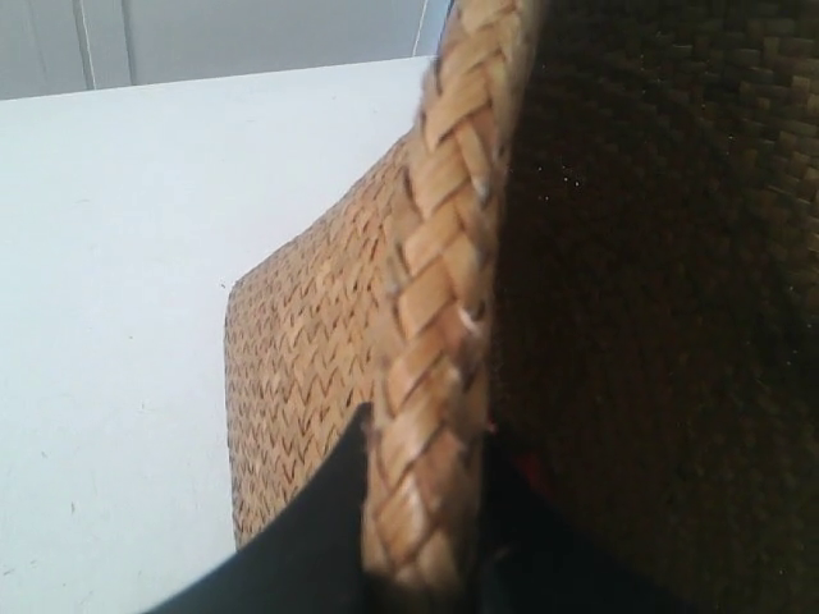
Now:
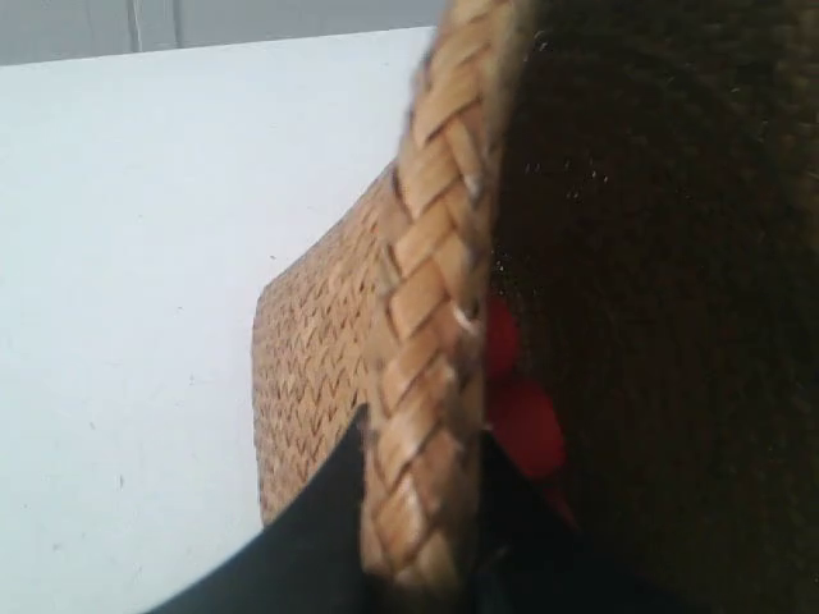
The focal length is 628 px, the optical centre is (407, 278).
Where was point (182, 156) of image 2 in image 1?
[135, 188]
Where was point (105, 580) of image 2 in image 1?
[56, 605]
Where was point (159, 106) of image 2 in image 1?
[113, 140]
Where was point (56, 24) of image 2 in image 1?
[8, 64]
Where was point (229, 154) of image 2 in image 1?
[183, 184]
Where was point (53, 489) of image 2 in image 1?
[3, 518]
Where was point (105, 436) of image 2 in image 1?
[56, 465]
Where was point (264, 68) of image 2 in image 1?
[218, 101]
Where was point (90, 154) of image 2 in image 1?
[42, 188]
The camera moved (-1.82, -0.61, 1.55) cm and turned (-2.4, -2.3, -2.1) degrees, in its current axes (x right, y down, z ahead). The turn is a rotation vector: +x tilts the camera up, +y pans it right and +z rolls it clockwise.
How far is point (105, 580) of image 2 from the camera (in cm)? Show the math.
Same point in image 1: (56, 605)
Lens distortion: small
Corrected for the turn = (56, 605) rotated by (2.4, 2.3, 2.1) degrees = (84, 554)
Parallax in y = 554 − 580 = -26 px
Pixels from centre = 554 − 278 = 276 px
Depth = (focal length × move down − pixels from centre × move ahead) ÷ parallax = (628 × (-0.61) − 276 × 1.55) ÷ (-26) = (-383.08 − 427.8) ÷ (-26) = -810.88 ÷ (-26) = 31.2 cm
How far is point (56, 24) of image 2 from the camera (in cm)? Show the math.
Same point in image 1: (8, 64)
Lens distortion: small
Corrected for the turn = (8, 64) rotated by (2.4, 2.3, 2.1) degrees = (45, 26)
Parallax in x = 45 − 56 = -11 px
Pixels from centre = 45 − 407 = -362 px
Depth = (focal length × move right − pixels from centre × move ahead) ÷ parallax = (628 × (-1.82) − (-362) × 1.55) ÷ (-11) = (-1142.96 − (-561.1)) ÷ (-11) = -581.86 ÷ (-11) = 52.9 cm
